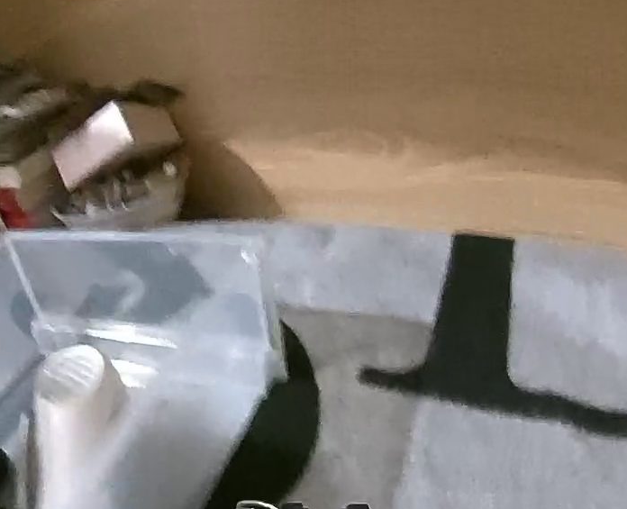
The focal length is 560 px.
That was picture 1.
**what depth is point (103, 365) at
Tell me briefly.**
Close to 21.7 centimetres.

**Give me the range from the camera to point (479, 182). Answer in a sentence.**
That's 37.1 centimetres.

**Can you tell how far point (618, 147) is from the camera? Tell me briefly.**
Roughly 32.5 centimetres from the viewpoint.

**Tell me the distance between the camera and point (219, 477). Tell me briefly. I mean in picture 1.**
About 20.4 centimetres.

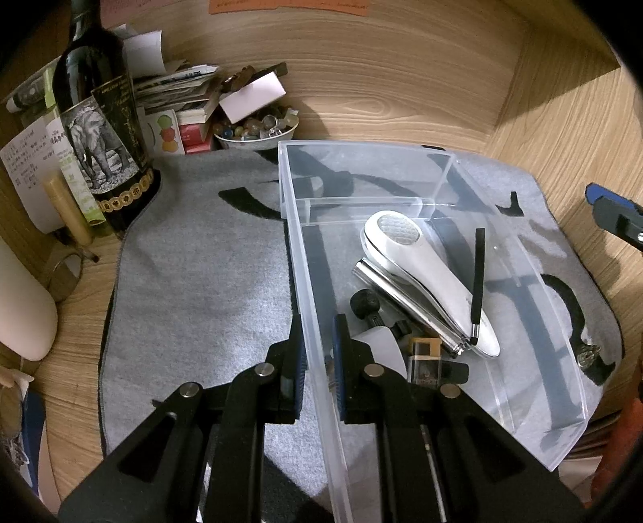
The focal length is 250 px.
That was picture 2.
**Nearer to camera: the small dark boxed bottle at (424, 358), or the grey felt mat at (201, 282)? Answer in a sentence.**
It's the small dark boxed bottle.

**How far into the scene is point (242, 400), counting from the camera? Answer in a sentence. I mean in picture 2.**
I'd estimate 6.2 centimetres.

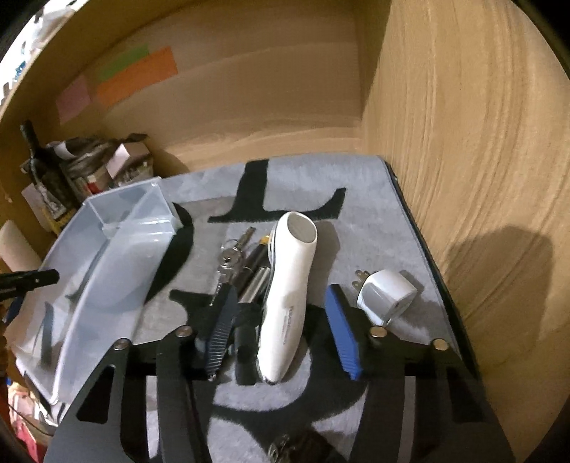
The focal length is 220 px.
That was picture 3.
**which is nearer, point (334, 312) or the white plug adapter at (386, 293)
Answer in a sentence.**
Point (334, 312) is closest.

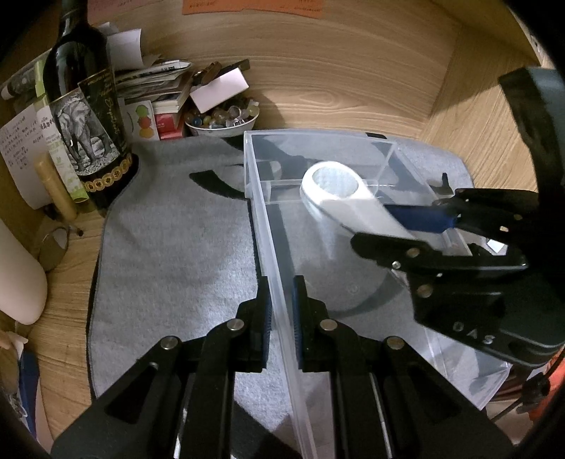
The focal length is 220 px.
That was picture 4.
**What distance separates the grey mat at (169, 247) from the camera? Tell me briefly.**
Looks like 17.5 centimetres.

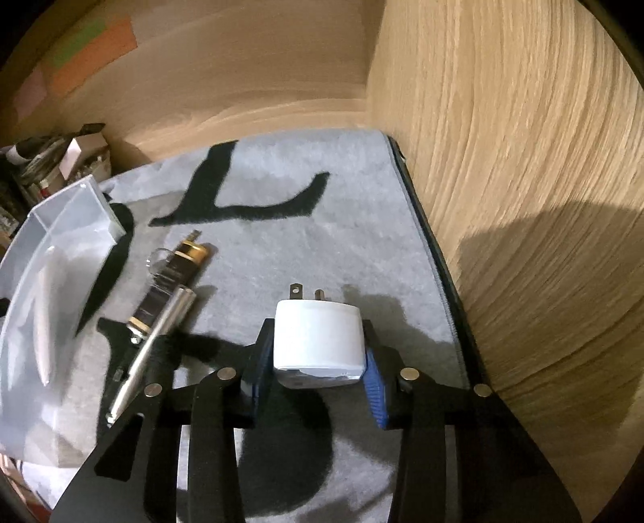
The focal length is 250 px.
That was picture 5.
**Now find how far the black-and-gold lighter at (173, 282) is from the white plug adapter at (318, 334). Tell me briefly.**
Straight line: 10.5 centimetres.

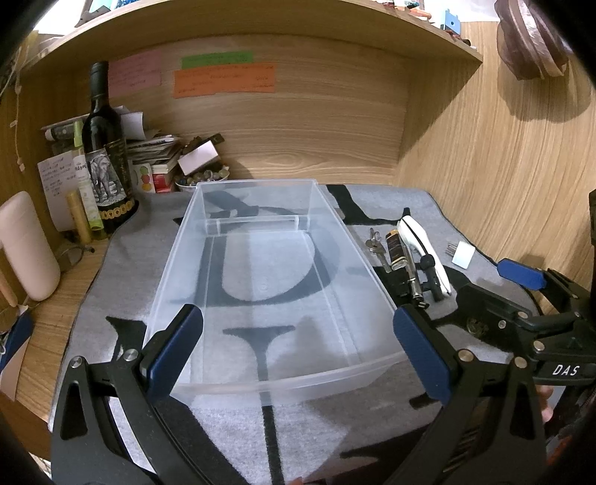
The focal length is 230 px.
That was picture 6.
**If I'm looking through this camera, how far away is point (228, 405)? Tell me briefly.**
Approximately 12.6 centimetres.

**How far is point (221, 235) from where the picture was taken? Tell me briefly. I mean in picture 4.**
19.1 centimetres.

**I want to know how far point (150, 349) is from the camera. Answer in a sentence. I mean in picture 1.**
The depth is 26.3 centimetres.

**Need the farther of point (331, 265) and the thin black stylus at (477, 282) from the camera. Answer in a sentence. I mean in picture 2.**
That would be point (331, 265).

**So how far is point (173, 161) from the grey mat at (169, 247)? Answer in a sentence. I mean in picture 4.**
I'd say 11.6 centimetres.

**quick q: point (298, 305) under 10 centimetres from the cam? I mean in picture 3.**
No

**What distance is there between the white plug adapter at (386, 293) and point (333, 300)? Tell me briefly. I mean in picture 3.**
Just about 4.3 centimetres.

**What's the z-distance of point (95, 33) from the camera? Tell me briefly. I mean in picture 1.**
39.2 centimetres from the camera.

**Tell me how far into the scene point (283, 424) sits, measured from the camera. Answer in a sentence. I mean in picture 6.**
I'd estimate 12.7 centimetres.

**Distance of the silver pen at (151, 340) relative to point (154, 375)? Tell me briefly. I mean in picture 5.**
Looks like 4.0 centimetres.

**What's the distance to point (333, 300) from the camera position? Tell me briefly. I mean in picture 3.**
Estimated at 10.1 centimetres.

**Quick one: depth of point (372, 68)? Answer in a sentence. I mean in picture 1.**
It's roughly 35.6 centimetres from the lens.

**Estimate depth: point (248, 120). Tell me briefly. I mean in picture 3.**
Close to 33.3 centimetres.

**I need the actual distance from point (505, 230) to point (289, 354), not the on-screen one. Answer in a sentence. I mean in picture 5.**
That's roughly 9.9 centimetres.

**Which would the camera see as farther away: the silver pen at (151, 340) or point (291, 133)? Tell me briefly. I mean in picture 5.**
Probably point (291, 133).

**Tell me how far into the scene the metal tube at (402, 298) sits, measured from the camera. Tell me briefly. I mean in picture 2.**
Around 17.8 centimetres.

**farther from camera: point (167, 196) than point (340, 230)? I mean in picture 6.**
Yes

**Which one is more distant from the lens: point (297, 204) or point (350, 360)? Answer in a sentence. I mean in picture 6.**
I'd go with point (297, 204).

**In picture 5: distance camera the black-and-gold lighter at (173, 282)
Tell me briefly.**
Depth: 14.0 centimetres.

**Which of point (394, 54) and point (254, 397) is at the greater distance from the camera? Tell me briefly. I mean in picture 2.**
Point (394, 54), I'd say.

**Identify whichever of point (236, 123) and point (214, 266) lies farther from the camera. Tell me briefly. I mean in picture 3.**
Probably point (236, 123).

